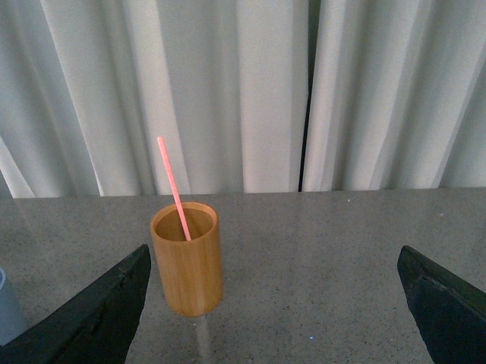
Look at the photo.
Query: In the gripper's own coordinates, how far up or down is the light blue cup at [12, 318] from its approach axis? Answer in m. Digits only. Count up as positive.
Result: -0.229
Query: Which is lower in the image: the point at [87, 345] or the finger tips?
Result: the point at [87, 345]
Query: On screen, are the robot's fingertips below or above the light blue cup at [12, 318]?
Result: above
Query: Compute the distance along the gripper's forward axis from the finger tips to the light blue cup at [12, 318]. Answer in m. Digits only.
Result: 0.140
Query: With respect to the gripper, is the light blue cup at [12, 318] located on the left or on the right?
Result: left
